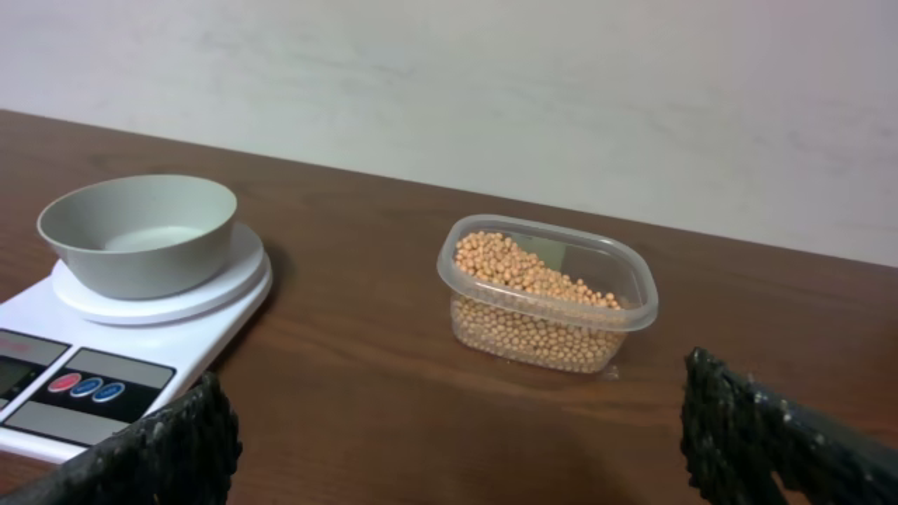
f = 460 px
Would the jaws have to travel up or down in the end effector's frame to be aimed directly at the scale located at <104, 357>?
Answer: down
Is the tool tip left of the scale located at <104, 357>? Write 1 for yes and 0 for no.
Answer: 0
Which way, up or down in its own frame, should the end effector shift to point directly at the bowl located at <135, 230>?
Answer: down
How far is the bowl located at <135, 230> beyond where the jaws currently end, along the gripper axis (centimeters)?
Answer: around 26.1 centimeters
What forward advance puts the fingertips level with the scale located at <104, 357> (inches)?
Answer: around 6.1 inches
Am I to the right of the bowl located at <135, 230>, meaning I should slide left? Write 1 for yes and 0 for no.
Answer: 1
